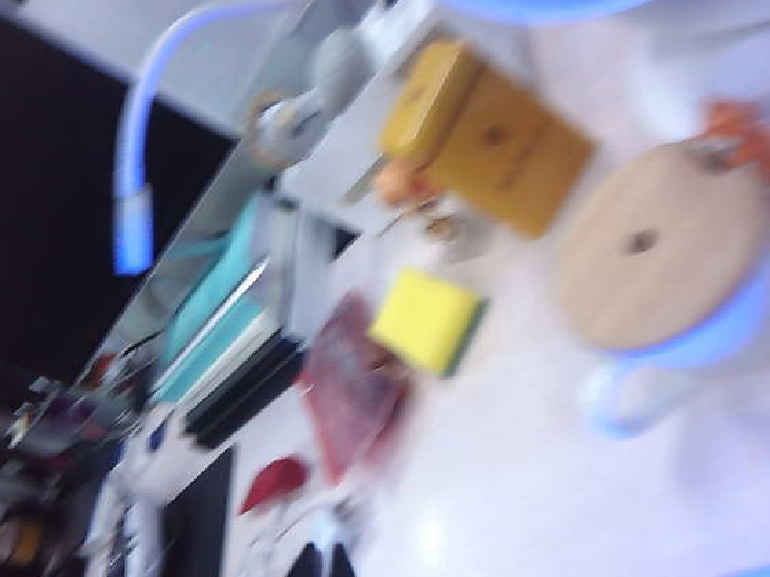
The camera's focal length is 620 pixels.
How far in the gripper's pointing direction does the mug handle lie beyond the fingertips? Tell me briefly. Looks like 165 millimeters.
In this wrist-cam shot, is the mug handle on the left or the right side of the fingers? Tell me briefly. Right, judging by the image.
